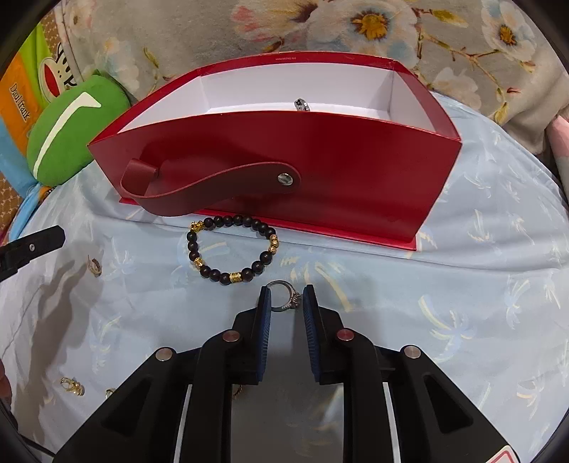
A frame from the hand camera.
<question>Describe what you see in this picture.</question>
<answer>Black gripper fingers reach towards a small ring on a pale blue patterned cloth, with a beaded bracelet, other small pieces of jewellery and a dark red box with a white interior nearby.</answer>
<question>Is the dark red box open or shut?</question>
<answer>Open</answer>
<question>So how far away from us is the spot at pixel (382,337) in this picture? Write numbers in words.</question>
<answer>One hundred nine millimetres</answer>
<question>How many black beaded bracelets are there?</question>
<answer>One</answer>
